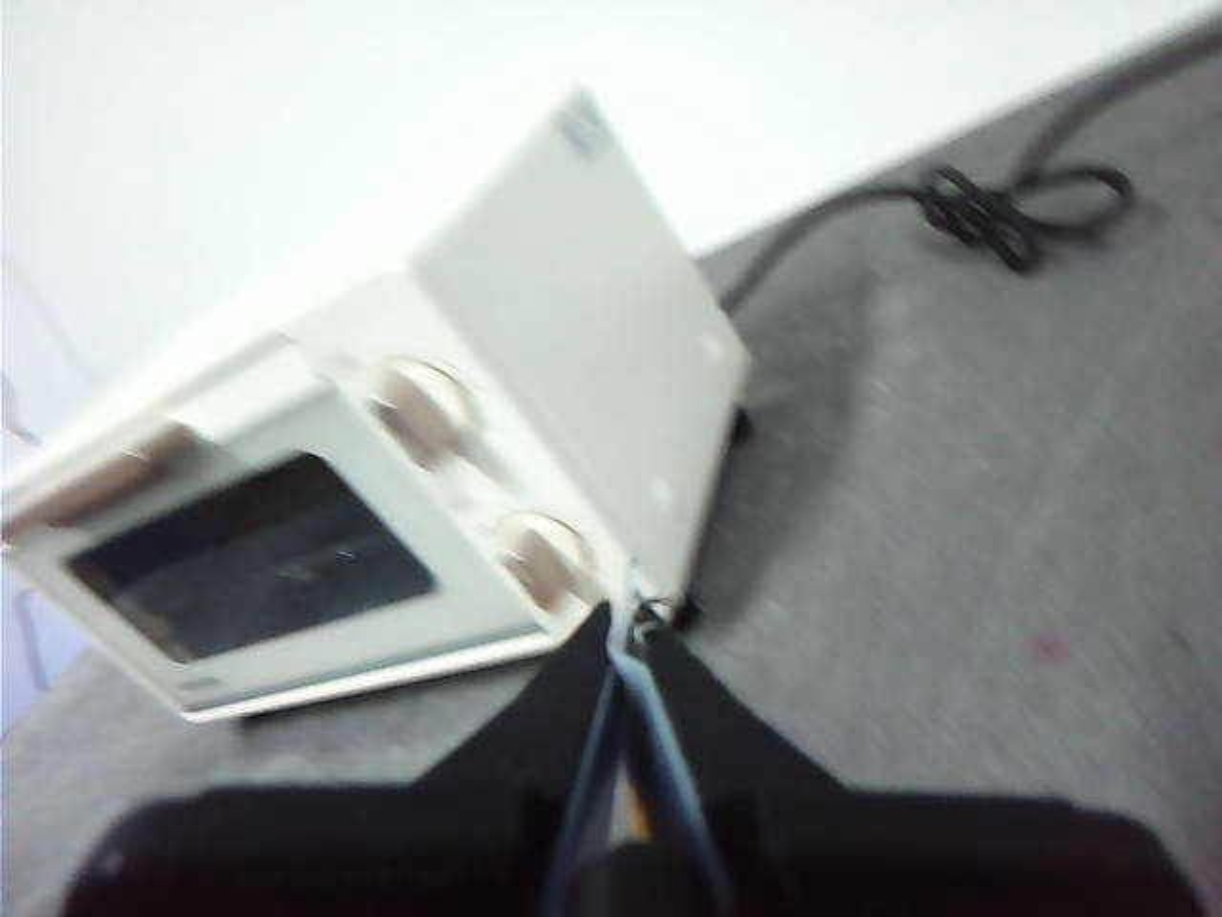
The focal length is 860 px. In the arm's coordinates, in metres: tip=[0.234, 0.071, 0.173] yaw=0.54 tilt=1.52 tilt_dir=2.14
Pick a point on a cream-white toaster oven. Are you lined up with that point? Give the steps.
Cream-white toaster oven: pixel (411, 457)
Going straight down, the gripper lands: below the image
Error right in the image ≈ -0.090 m
Error up in the image ≈ 0.168 m
Image right, in the arm's axes = (cos(yaw), sin(yaw)) = (cos(0.54), sin(0.54)) = (0.858, 0.514)
Image up, in the arm's axes = (-sin(yaw), cos(yaw)) = (-0.514, 0.858)
Move = error right · image right + error up · image up = -0.090 · (0.858, 0.514) + 0.168 · (-0.514, 0.858) = (-0.164, 0.098) m
Goal = tip + move = (0.234, 0.071) + (-0.164, 0.098) = (0.070, 0.169) m
Length of the move = √((-0.164)² + 0.098²) = 0.191 m
Lined up (within 0.02 m)? 0.191 ≥ 0.02, so no
